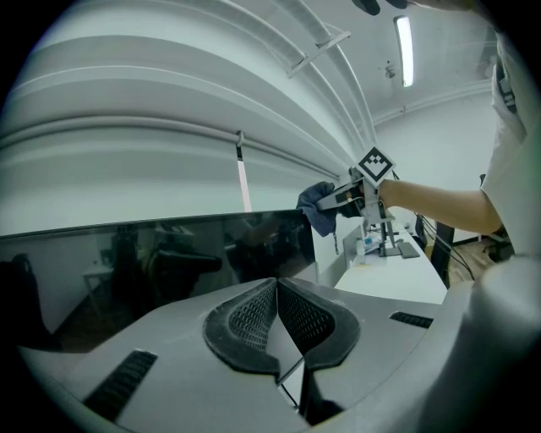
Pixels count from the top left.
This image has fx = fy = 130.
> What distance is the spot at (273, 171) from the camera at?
90.6 centimetres
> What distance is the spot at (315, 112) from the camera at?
88.8 centimetres
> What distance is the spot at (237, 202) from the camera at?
65.8 centimetres
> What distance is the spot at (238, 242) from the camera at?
16.5 centimetres
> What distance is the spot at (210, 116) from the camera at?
52.8 centimetres
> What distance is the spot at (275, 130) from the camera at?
76.1 centimetres
